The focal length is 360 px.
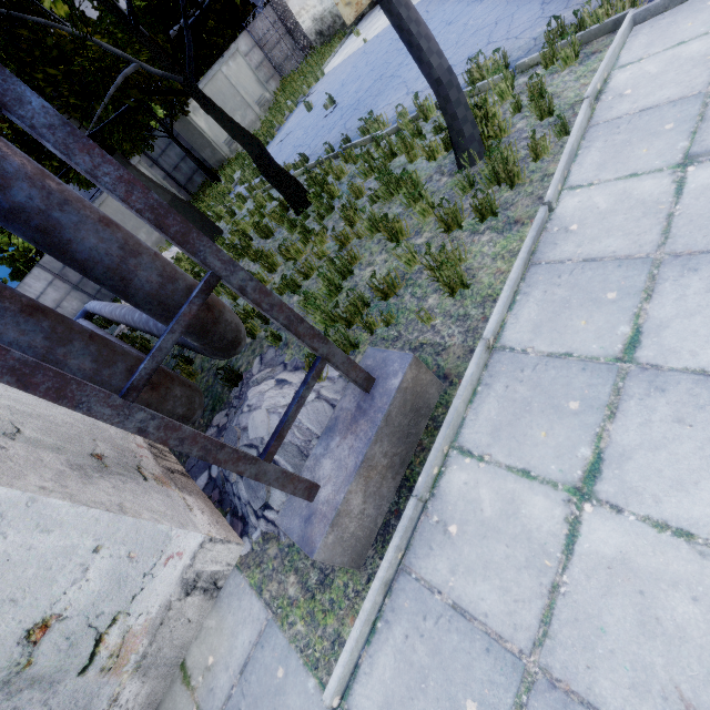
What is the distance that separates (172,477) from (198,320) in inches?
97.5

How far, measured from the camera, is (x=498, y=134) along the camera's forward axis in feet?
16.3

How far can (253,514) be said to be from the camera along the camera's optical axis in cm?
392

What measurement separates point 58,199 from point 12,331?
111 cm

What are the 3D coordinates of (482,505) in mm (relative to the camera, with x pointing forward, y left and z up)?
(2627, -940, -1112)

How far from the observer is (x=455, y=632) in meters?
2.32

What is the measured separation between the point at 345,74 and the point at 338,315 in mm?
14381

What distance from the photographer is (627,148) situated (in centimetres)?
355

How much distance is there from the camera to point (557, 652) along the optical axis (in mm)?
1981

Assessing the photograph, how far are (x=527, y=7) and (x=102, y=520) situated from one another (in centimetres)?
1049

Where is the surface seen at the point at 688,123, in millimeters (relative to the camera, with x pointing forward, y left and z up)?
(3266, -3067, 2128)

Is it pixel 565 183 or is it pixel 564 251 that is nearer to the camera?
pixel 564 251

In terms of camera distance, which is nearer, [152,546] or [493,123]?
[152,546]

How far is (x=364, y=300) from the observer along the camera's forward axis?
4.73 m

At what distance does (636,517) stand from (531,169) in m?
3.90

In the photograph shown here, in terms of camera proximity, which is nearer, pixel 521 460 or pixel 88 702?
pixel 521 460

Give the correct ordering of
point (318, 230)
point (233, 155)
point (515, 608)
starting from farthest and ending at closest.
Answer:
point (233, 155) → point (318, 230) → point (515, 608)

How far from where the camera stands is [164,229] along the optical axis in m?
1.92

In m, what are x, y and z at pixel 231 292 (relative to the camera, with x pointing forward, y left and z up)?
(8.10, 2.82, 1.43)

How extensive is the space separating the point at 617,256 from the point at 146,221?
3509mm

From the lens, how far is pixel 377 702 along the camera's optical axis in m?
2.38

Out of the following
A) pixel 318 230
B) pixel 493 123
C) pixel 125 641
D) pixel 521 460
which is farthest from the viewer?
pixel 318 230

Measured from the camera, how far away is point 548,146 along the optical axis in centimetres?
407
